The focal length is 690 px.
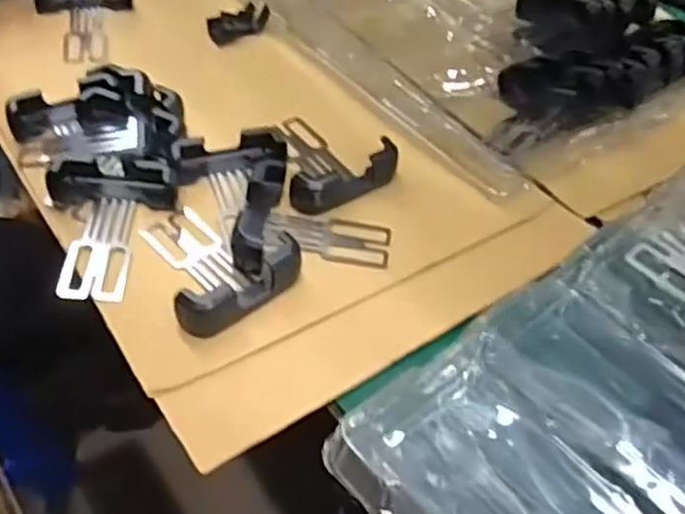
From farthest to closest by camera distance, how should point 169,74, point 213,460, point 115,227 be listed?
point 169,74 → point 115,227 → point 213,460

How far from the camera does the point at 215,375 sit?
0.447 meters

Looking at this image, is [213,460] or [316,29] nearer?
[213,460]

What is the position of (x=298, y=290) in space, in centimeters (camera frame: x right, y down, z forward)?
(-3.3, 2.4, 50.3)

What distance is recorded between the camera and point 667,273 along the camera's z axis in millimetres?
461

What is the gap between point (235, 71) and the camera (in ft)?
2.154

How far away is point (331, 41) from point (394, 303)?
1.060ft

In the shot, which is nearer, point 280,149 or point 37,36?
point 280,149

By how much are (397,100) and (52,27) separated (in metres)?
0.362

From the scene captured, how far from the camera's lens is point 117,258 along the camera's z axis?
1.627ft

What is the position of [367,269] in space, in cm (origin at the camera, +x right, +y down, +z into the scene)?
(1.7, 1.0, 52.0)

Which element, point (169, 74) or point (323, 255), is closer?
point (323, 255)

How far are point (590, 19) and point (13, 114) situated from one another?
55.7cm

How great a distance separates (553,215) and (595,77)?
0.419 feet

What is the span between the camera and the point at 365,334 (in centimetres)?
48.1

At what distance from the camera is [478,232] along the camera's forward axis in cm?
54.8

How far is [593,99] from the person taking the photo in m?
0.600

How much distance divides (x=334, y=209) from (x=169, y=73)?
0.231m

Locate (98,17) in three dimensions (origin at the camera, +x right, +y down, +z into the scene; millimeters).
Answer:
(-256, -250, 704)

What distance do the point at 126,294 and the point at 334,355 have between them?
155mm

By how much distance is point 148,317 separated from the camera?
46.8 cm

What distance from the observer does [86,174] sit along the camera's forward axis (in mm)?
526

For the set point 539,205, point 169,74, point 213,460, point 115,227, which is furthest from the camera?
point 169,74
